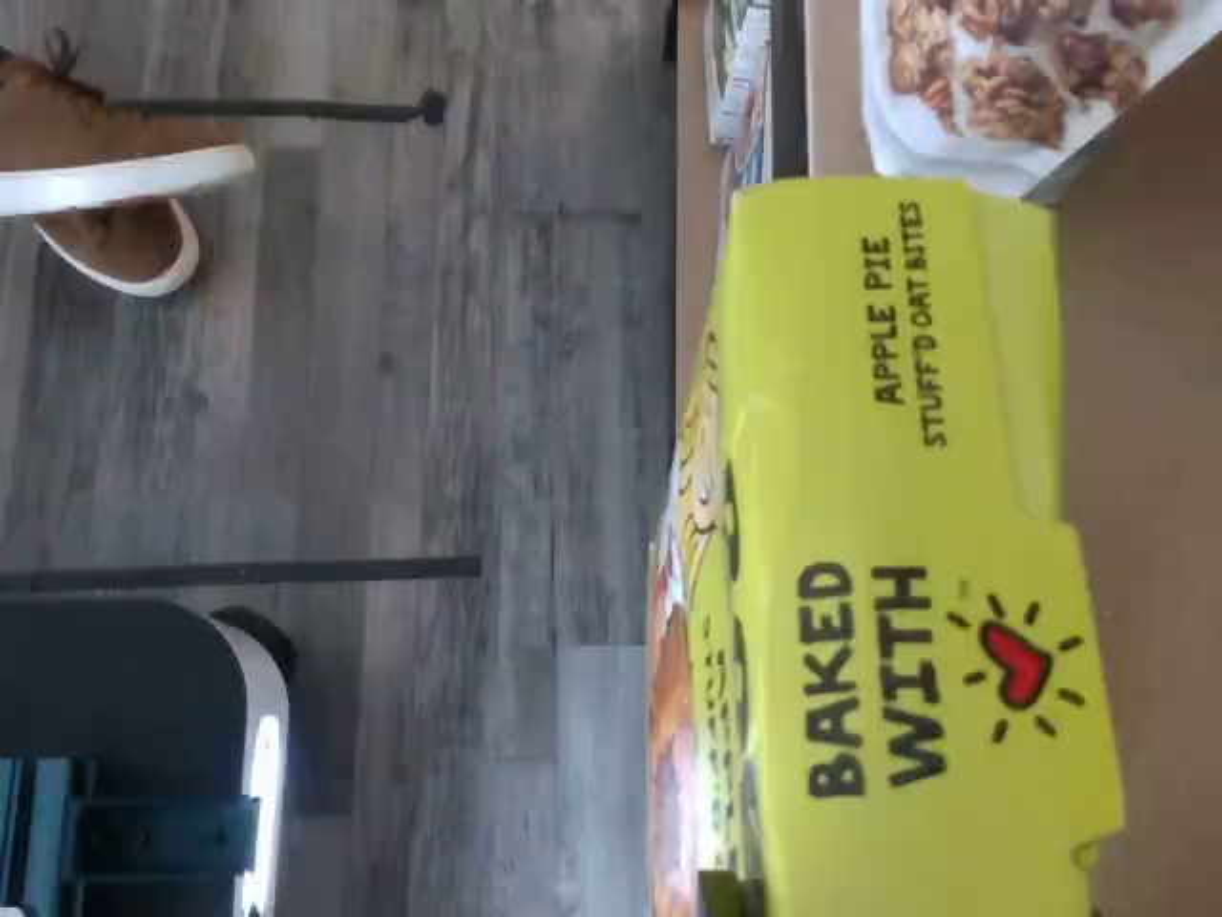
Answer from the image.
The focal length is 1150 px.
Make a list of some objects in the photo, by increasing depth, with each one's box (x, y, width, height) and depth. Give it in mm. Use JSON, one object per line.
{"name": "brown shoe", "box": [0, 40, 254, 176], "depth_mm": 951}
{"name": "brown shoe", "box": [36, 201, 163, 97], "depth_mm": 1079}

